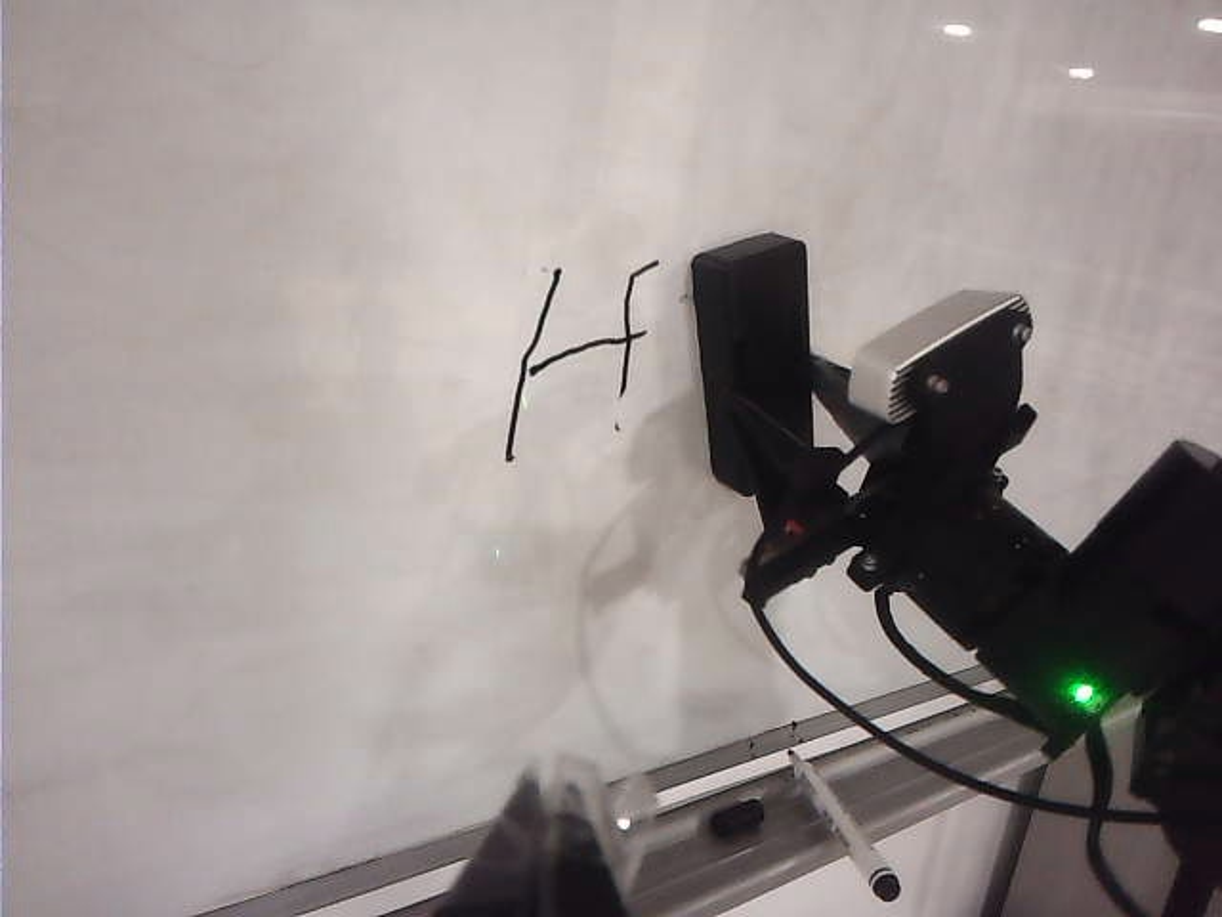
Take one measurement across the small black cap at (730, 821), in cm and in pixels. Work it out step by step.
True span: about 3.9 cm
Edges: (708, 828), (765, 812)
Span in pixels = sqrt((765 - 708)^2 + (828 - 812)^2) = 59 px
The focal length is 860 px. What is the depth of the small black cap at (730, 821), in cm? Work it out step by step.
Distance = focal length * true span / span in pixels = 860 * 3.9 / 59 = 56.8 cm
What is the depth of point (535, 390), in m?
0.385
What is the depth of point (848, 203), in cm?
44.8
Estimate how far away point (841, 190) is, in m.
0.441
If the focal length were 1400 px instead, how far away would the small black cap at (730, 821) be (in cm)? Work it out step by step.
Distance = focal length * true span / span in pixels = 1400 * 3.9 / 59 = 92.5 cm
